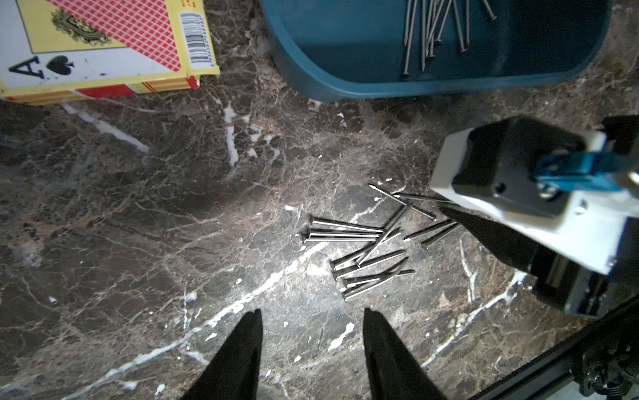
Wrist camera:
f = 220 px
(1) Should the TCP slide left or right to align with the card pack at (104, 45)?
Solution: Should be left.
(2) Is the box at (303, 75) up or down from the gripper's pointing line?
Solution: The gripper should go up.
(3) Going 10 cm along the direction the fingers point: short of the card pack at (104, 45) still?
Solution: Nope.
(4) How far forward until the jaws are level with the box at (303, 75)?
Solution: Approximately 0.06 m.
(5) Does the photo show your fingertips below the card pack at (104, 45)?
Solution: Yep.
